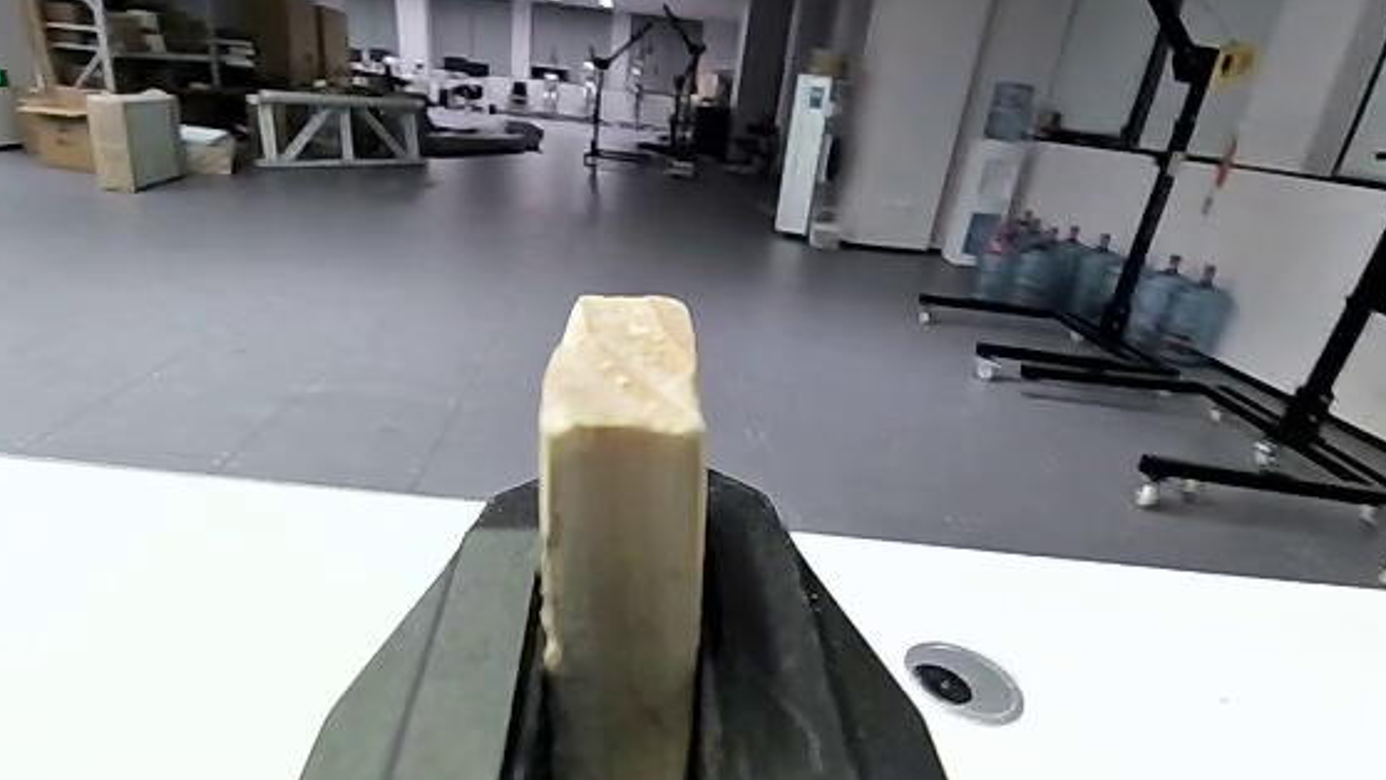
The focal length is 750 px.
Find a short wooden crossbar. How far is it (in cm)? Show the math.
Position in the image: (619, 522)
Opposite edges: (542, 632), (699, 632)
Span in the image = 699 - 542 = 157 px
Real span: about 1.3 cm
Distance = focal length * real span / span in the image = 750 * 1.3 / 157 = 6.2 cm
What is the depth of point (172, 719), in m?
0.324
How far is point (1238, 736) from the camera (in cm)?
37.9
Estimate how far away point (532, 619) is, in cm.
6.8
